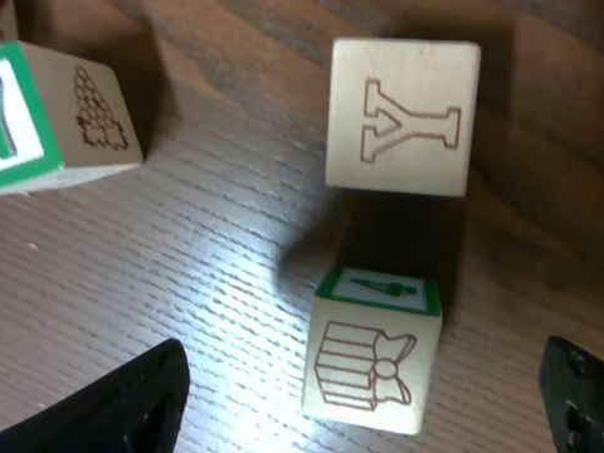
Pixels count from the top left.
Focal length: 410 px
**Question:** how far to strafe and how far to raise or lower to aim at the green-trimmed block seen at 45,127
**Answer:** Approximately 0.071 metres left and 0.053 metres up.

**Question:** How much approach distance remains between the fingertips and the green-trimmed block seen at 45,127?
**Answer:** Approximately 0.021 metres.

